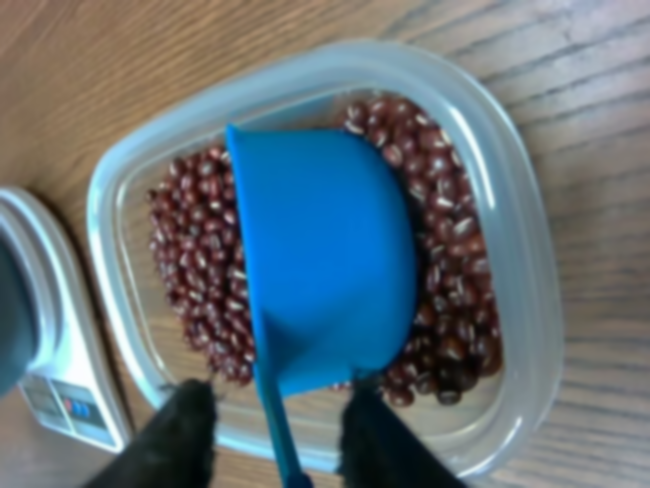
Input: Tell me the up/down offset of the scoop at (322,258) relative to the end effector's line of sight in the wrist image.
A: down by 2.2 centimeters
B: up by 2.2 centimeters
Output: B
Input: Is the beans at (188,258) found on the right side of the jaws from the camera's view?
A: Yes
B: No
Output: B
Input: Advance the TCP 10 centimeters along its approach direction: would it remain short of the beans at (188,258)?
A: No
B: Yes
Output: A
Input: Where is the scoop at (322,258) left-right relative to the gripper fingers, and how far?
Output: right by 0.9 centimeters
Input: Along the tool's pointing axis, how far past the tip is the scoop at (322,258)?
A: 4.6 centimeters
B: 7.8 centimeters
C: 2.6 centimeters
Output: C
